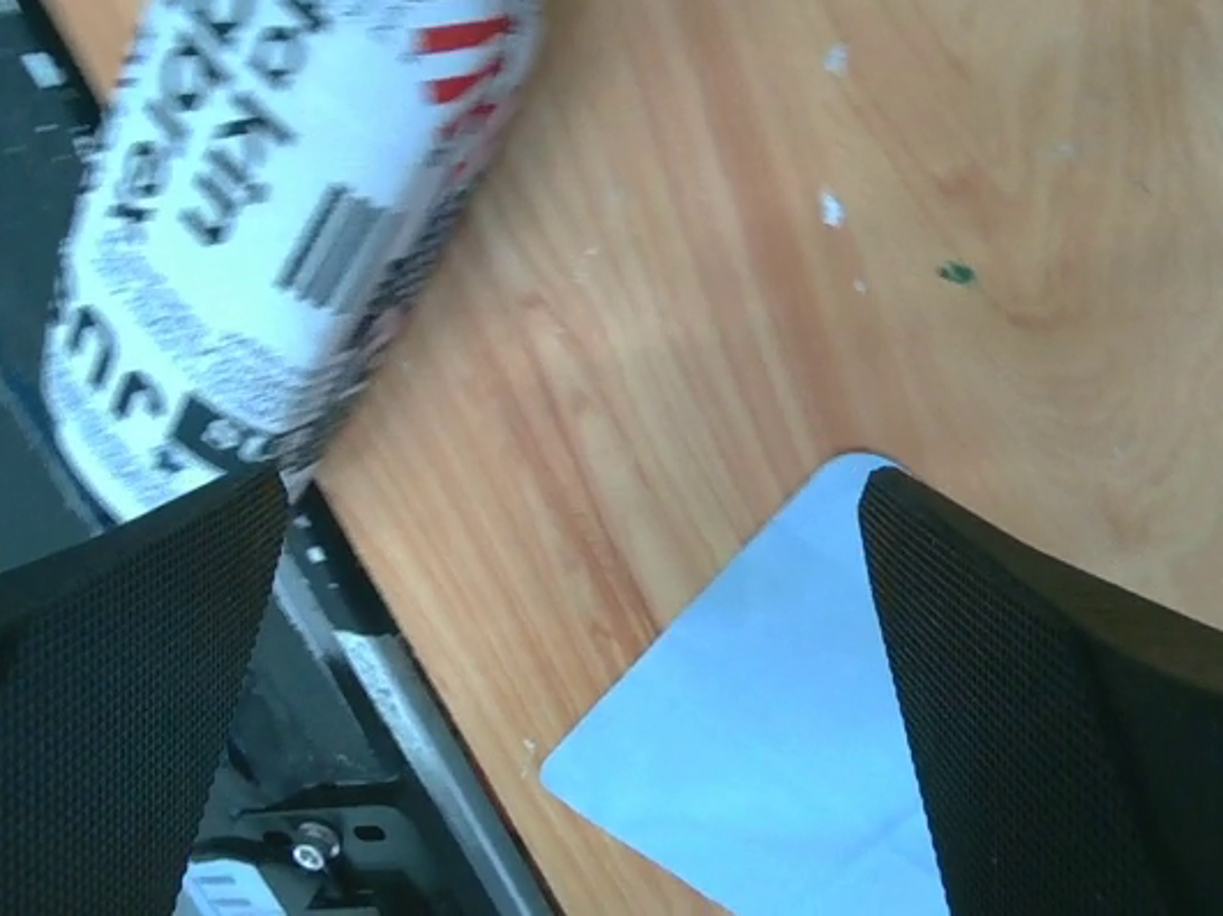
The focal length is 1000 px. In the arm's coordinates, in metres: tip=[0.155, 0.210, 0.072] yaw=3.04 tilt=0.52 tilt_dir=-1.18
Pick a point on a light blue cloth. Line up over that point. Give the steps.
Light blue cloth: pixel (734, 764)
Where the gripper would land: (654, 341)
Gap right in the image ~ 0.023 m
Gap up in the image ~ -0.112 m
Image right, in the arm's axes = (cos(yaw), sin(yaw)) = (cos(3.04), sin(3.04)) = (-0.995, 0.101)
Image up, in the arm's axes = (-sin(yaw), cos(yaw)) = (-0.101, -0.995)
Move = gap right * image right + gap up * image up = 0.023 * (-0.995, 0.101) + (-0.112) * (-0.101, -0.995) = (-0.012, 0.114) m
Target = tip + move = (0.155, 0.210) + (-0.012, 0.114) = (0.143, 0.324) m
Distance to move = sqrt((-0.012)**2 + 0.114**2) = 0.115 m
Lined up before moving (within 0.02 m)? 0.115 >= 0.02, so no
